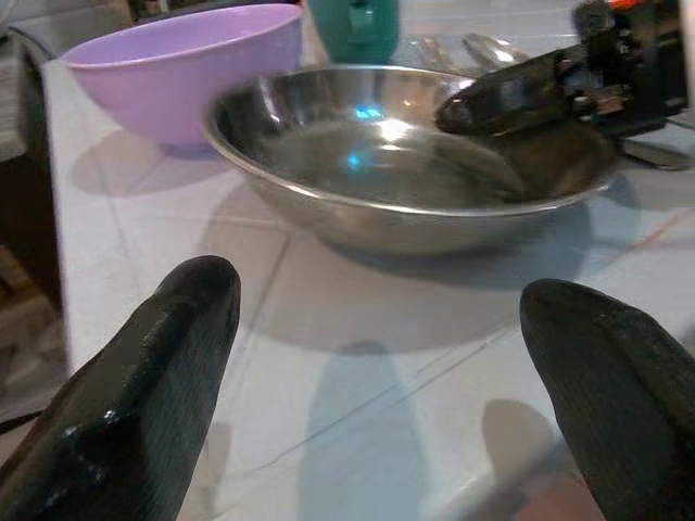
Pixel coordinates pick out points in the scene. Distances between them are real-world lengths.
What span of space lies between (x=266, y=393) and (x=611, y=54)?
0.583 feet

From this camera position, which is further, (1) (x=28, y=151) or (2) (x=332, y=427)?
(1) (x=28, y=151)

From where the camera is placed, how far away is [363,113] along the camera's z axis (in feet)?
0.816

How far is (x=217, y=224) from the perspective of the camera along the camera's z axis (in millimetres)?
205

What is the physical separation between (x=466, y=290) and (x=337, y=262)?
50 millimetres

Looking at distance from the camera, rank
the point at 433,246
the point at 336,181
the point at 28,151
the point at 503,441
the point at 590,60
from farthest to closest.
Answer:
the point at 28,151, the point at 336,181, the point at 590,60, the point at 433,246, the point at 503,441

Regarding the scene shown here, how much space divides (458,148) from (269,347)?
145mm

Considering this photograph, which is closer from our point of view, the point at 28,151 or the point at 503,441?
the point at 503,441

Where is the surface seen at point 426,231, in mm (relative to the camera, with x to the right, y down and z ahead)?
(24, -9, 140)

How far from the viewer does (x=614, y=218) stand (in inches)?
6.63

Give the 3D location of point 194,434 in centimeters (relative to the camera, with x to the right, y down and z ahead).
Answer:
(-2.7, 3.0, 7.6)

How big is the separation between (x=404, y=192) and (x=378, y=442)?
0.124 m

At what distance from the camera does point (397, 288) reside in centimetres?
15.5

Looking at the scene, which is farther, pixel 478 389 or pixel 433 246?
pixel 433 246

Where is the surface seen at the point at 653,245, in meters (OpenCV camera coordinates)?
(0.107, -0.005, 0.155)

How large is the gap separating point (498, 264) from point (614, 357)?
0.306 feet

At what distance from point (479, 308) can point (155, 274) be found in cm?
12.8

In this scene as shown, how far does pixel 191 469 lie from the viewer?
7.7cm

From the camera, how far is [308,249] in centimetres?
18.1

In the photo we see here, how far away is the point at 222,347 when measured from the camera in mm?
90

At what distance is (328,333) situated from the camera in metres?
0.144

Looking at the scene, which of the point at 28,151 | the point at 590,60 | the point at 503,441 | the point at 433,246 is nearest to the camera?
the point at 503,441

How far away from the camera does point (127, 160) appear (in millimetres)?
283
